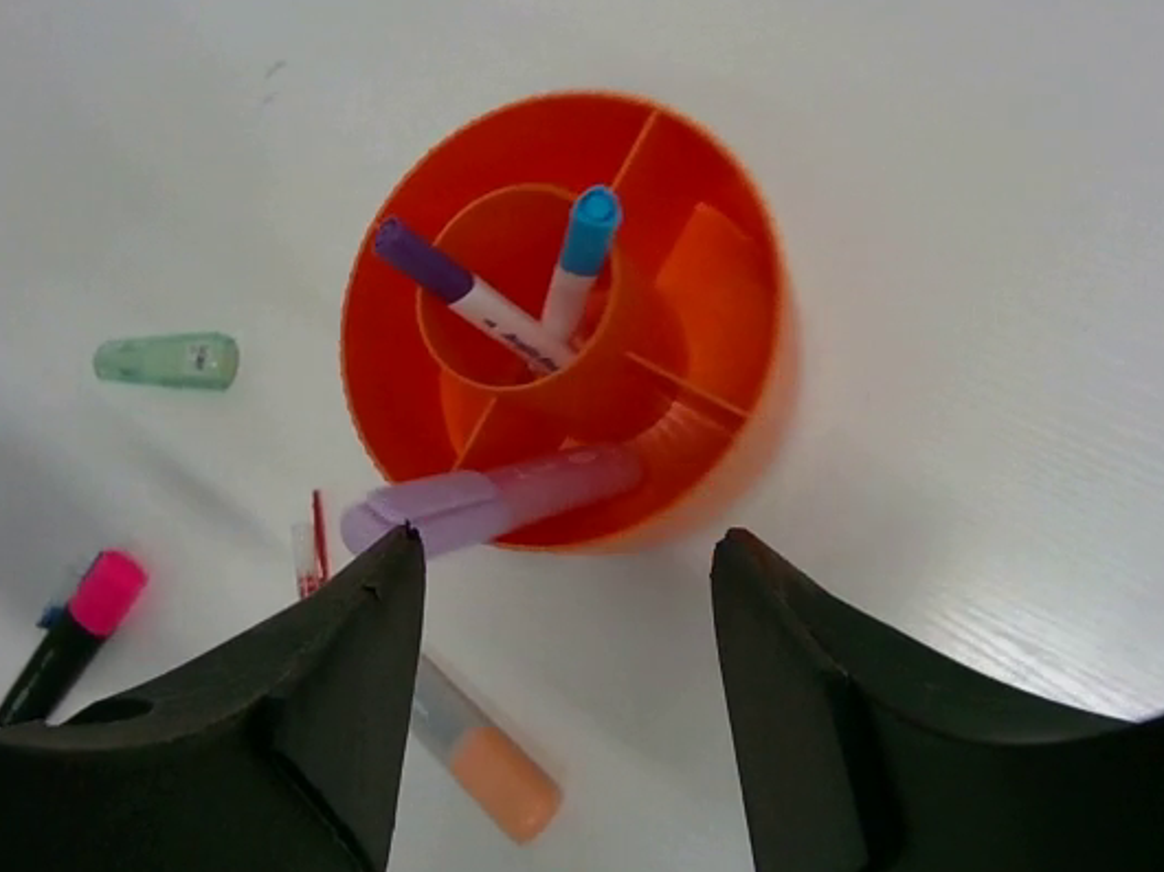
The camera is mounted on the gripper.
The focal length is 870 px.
If the photo is rotated 90 degrees clockwise, which ends up farther left: the green marker at (181, 361) or the red cap at (117, 576)?
the red cap
After img = np.fliplr(img), which side of the blue cap at (596, 218) is the green marker at (181, 361) on, right or left?
right
A laser rangefinder at the camera fires one pulse that strikes both the green marker at (181, 361) and the blue cap at (596, 218). Does the reflection off the green marker at (181, 361) come back earlier?
no
If the orange marker at (488, 763) is tapped gently on its right side as the camera sees it, so it shifts a bit, are the red cap at (117, 576) and the orange marker at (488, 763) closer together or further apart afterwards?
closer together
If the green marker at (181, 361) were pushed straight away from the orange marker at (488, 763), which way would it move from the camera's view, right or left?
left
Suppose the red cap at (117, 576) was accidentally set down in the blue cap at (596, 218)'s spot. To return it, should it go right or left in this view?
left
